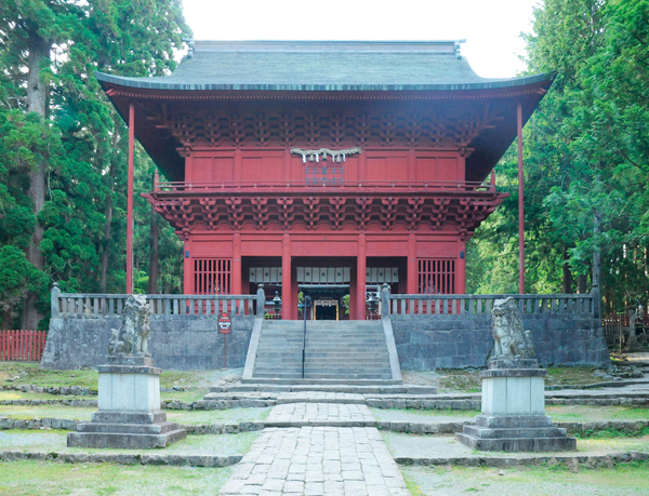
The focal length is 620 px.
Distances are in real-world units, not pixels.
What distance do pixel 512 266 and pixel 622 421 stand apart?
1017 inches

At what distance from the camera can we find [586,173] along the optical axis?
23.8 metres

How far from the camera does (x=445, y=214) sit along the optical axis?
2205 centimetres

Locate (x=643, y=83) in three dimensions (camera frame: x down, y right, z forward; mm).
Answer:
(-3533, 6846, 13352)

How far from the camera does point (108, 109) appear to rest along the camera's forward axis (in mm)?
30188

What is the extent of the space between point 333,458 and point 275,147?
55.1ft

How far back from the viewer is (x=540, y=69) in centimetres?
2770

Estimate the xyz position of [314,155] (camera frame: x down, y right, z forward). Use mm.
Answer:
(-3388, -374, 22625)

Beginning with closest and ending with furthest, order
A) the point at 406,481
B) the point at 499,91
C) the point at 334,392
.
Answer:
the point at 406,481 → the point at 334,392 → the point at 499,91

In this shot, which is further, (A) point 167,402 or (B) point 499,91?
(B) point 499,91

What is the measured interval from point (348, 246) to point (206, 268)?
522 cm

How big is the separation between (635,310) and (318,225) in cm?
1834

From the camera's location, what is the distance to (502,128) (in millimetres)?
23125

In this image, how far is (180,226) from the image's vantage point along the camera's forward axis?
73.3 feet

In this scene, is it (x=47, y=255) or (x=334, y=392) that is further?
(x=47, y=255)

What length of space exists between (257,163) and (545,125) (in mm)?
12854

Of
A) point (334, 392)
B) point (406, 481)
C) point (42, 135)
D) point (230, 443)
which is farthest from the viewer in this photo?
point (42, 135)

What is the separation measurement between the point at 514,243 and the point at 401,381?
20.3m

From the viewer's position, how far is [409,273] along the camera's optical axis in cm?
2194

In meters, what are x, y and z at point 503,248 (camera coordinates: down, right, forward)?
(0.00, 10.62, 36.84)

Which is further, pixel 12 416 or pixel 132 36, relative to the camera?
pixel 132 36

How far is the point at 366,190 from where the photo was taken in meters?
21.2

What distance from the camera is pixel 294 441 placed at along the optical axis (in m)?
8.38
